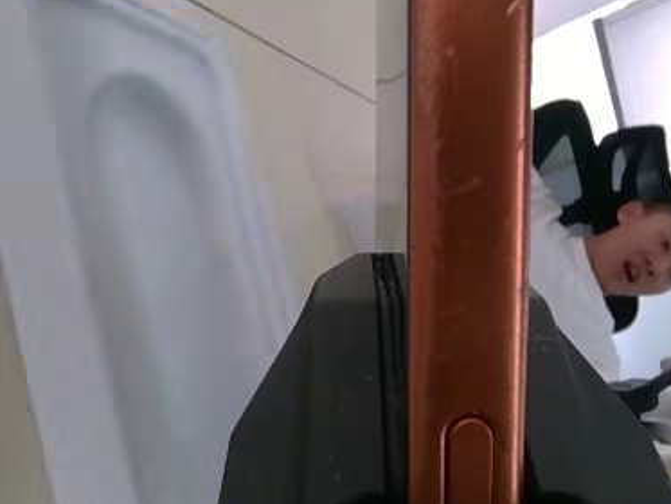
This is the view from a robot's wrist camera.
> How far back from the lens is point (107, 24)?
Somewhere near 8.6 in.
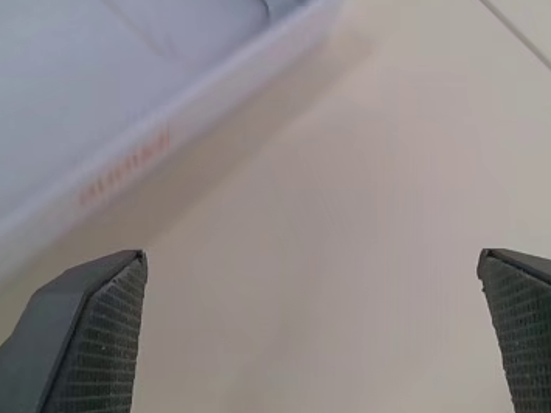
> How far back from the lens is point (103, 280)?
Somewhere near 3.2 in.
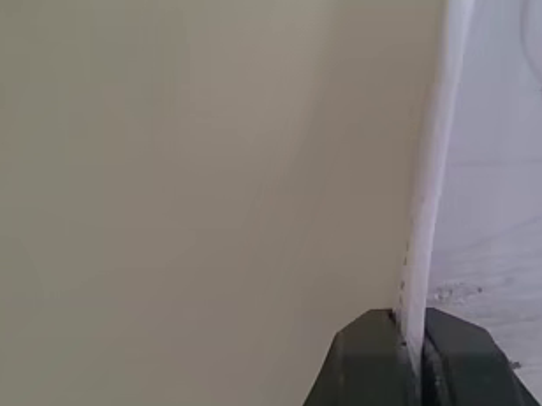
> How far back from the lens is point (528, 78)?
Somewhere near 4.5 in.
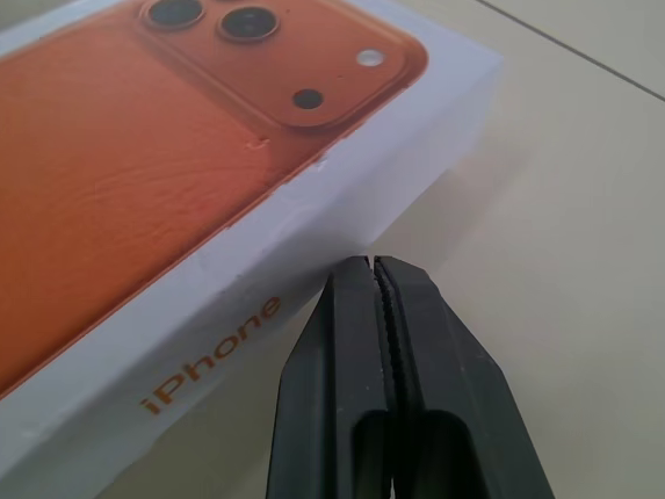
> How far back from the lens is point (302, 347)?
Somewhere near 2.8 in.
